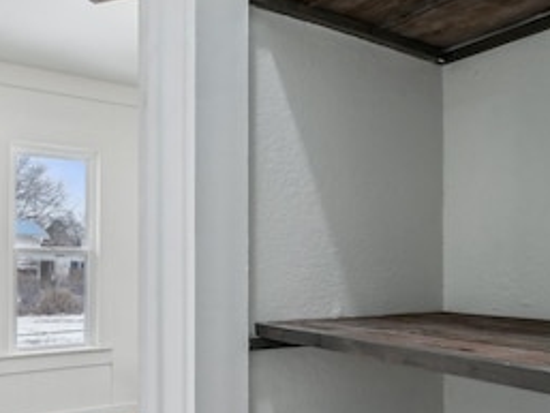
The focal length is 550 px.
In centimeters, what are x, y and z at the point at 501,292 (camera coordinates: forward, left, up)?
(107, -36, -15)

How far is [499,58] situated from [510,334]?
501 mm

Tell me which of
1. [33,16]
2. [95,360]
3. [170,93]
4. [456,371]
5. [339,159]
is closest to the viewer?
[456,371]

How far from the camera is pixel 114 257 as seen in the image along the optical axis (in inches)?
158

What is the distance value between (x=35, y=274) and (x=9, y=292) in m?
0.24

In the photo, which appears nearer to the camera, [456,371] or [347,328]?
[456,371]

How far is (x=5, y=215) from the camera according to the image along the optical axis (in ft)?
11.2

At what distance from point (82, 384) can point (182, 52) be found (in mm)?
3588

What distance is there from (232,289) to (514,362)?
329mm

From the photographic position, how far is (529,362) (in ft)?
2.01

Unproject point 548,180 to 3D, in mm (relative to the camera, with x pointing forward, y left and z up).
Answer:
(1031, -401, 34)

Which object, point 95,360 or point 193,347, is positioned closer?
point 193,347

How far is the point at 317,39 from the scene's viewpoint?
958mm

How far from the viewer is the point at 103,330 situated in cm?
392

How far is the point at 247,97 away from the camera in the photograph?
825 millimetres

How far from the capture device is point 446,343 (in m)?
0.70

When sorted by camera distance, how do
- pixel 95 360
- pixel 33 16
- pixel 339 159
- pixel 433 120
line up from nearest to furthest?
pixel 339 159, pixel 433 120, pixel 33 16, pixel 95 360

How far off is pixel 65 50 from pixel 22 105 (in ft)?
1.71

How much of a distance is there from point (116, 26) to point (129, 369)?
247 centimetres

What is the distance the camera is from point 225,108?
2.60 ft

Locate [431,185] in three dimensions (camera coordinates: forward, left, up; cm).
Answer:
(113, -26, 3)

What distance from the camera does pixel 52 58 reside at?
139 inches
